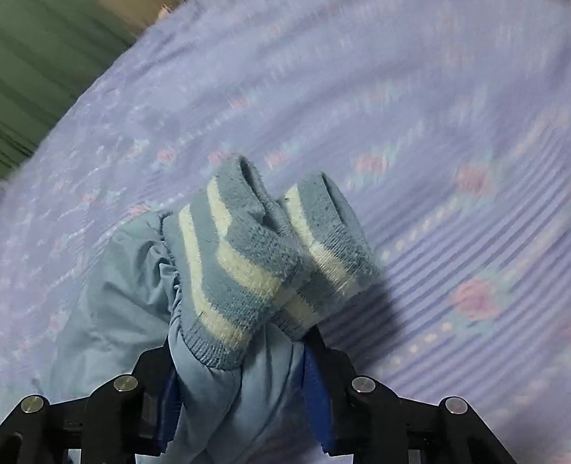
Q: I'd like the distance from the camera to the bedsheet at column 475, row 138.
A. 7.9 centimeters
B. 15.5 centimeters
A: B.
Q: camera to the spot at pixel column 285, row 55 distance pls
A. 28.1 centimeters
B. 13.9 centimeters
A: A.
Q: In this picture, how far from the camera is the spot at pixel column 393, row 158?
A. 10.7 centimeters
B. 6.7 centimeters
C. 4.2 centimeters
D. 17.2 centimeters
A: D.
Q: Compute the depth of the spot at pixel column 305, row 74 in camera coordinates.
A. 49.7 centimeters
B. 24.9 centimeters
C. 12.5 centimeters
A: B.
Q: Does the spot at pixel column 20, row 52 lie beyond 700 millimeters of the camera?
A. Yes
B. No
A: A.
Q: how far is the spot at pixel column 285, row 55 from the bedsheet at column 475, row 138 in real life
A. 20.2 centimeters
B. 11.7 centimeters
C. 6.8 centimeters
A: A.
